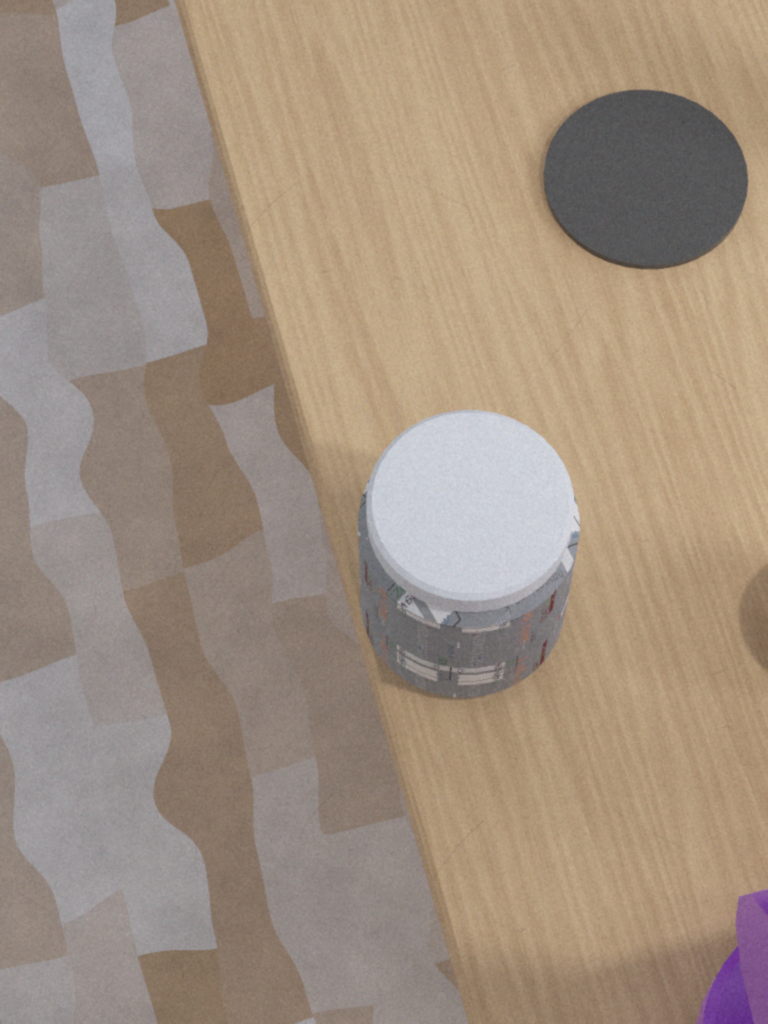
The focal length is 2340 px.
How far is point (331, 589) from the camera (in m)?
1.64
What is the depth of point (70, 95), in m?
1.81
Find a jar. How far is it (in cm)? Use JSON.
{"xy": [466, 553], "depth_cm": 82.2}
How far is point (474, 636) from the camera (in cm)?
84.1
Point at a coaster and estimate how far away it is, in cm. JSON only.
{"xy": [645, 179], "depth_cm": 99.7}
